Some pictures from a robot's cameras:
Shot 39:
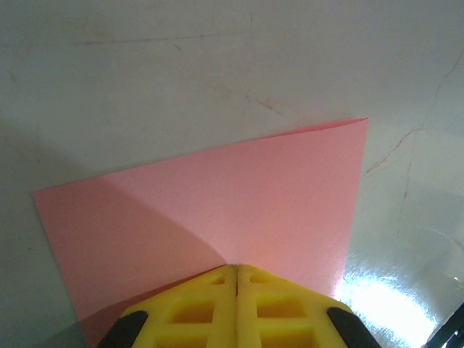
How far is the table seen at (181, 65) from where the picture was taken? The camera is 2.5 inches from the table seen at (181, 65).
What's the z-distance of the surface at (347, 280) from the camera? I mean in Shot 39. That's 5.5 inches.
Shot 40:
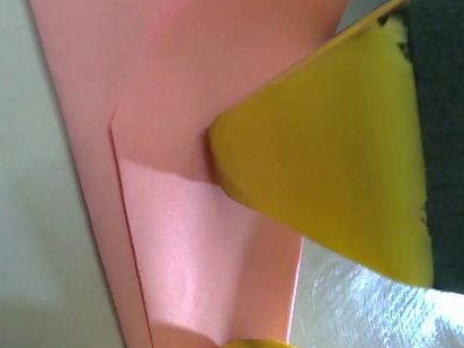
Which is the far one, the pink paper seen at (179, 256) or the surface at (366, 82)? The pink paper seen at (179, 256) sits farther back.
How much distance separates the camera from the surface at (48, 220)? Maybe 2.5 inches.
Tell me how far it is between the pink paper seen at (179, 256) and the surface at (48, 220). Roughly 0.9 inches.
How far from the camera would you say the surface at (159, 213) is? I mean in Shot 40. Estimated at 2.9 inches.
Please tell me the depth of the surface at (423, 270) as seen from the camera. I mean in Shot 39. It's about 7.9 inches away.
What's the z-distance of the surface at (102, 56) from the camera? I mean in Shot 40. 2.6 inches from the camera.
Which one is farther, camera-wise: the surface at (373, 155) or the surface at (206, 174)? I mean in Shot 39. That would be the surface at (373, 155).
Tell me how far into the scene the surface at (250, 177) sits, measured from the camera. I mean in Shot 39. Maybe 3.3 inches.
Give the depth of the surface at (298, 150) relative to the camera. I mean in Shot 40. 2.4 inches from the camera.
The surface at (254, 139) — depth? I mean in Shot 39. Somewhere near 3.2 inches.
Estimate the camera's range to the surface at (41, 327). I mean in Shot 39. 2.5 inches, roughly.
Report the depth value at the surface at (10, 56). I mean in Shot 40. Maybe 2.3 inches.
